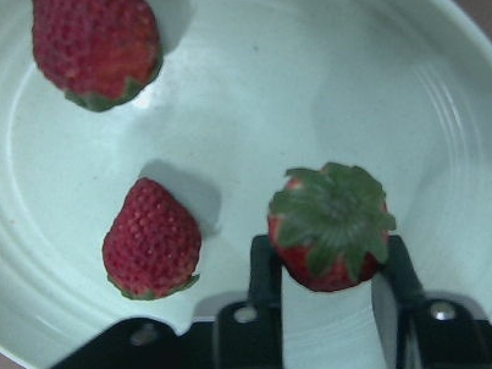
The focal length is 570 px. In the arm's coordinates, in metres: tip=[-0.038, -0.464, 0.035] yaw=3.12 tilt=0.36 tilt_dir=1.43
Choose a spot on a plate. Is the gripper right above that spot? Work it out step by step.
Plate: pixel (401, 82)
Spot straight below the gripper: (329, 192)
Error right in the picture ≈ 0.019 m
Error up in the picture ≈ 0.044 m
Picture right, in the arm's axes = (cos(yaw), sin(yaw)) = (cos(3.12), sin(3.12)) = (-1.000, 0.022)
Picture up, in the arm's axes = (-sin(yaw), cos(yaw)) = (-0.022, -1.000)
Move = error right · picture right + error up · picture up = 0.019 · (-1.000, 0.022) + 0.044 · (-0.022, -1.000) = (-0.020, -0.044) m
Goal = tip + move = (-0.038, -0.464) + (-0.020, -0.044) = (-0.058, -0.508) m
Distance to move = √((-0.020)² + (-0.044)²) = 0.048 m
Lined up (within 0.02 m)? 0.048 ≥ 0.02, so no
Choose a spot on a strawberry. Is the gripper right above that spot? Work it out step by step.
Strawberry: pixel (330, 240)
Spot straight below the gripper: (329, 192)
Error right in the picture ≈ 0.000 m
Error up in the picture ≈ 0.028 m, ignoring height (the point only appears below the landing spot because of the viewpoint)
Picture right, in the arm's axes = (cos(yaw), sin(yaw)) = (cos(3.12), sin(3.12)) = (-1.000, 0.022)
Picture up, in the arm's axes = (-sin(yaw), cos(yaw)) = (-0.022, -1.000)
Move = error right · picture right + error up · picture up = 0.000 · (-1.000, 0.022) + 0.028 · (-0.022, -1.000) = (-0.001, -0.028) m
Goal = tip + move = (-0.038, -0.464) + (-0.001, -0.028) = (-0.039, -0.492) m
Distance to move = √((-0.001)² + (-0.028)²) = 0.028 m
Lined up (within 0.02 m)? 0.028 ≥ 0.02, so no
